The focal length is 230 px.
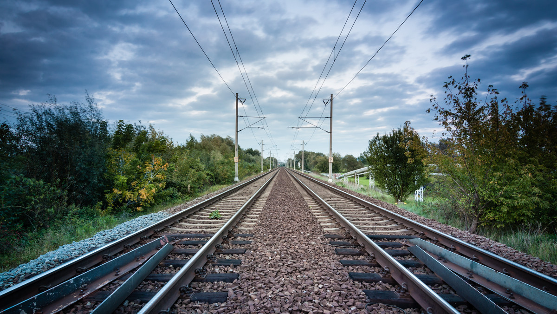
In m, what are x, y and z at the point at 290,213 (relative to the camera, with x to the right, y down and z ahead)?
(0.39, 1.79, 7.28)

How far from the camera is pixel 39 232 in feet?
20.4

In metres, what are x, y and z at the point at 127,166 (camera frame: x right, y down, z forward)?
(-6.44, 0.41, 9.84)

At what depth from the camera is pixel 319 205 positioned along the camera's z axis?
28.4 feet

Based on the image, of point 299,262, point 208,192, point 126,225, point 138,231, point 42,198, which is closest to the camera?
point 299,262

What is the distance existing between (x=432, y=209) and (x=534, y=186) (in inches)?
128

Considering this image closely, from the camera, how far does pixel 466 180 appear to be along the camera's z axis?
734 cm

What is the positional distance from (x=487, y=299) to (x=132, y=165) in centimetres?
1155

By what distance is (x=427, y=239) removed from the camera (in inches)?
183

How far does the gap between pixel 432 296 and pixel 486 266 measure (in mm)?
1550

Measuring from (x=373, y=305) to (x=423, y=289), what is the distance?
55 centimetres

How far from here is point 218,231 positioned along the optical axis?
4586mm

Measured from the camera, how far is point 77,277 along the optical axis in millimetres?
2707

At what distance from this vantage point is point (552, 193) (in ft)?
20.5

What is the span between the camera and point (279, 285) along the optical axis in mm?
2967

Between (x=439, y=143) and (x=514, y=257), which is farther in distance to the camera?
(x=439, y=143)

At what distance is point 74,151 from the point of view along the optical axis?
26.2 feet

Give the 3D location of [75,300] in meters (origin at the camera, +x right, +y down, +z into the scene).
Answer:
(-2.22, 1.57, 2.53)

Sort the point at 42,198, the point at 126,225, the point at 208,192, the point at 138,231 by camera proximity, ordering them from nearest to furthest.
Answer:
the point at 138,231 → the point at 126,225 → the point at 42,198 → the point at 208,192

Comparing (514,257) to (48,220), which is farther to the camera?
(48,220)

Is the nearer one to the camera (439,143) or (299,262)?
(299,262)

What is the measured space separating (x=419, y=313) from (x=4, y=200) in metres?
9.27

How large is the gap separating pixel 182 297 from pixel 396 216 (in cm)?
546
